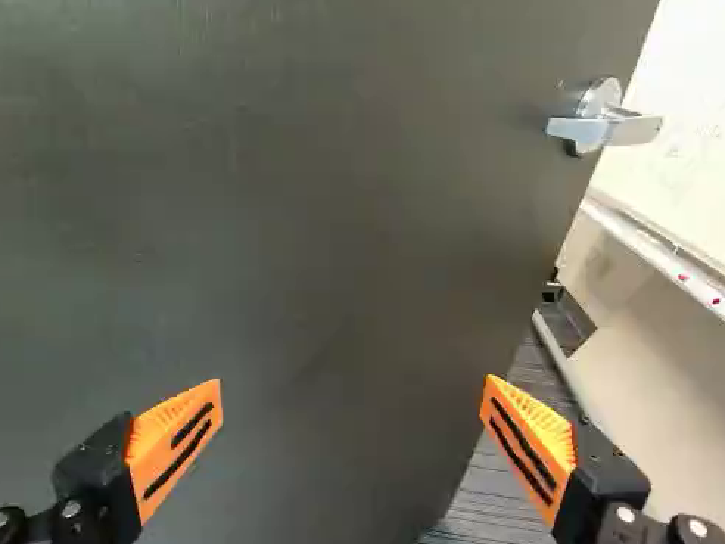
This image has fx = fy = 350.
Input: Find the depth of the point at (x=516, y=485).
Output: 105.1 centimetres
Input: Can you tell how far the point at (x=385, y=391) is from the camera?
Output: 46.3 centimetres
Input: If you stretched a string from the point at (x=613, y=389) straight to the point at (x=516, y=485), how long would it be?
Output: 52.4 centimetres
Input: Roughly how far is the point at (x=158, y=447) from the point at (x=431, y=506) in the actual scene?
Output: 91.0 centimetres
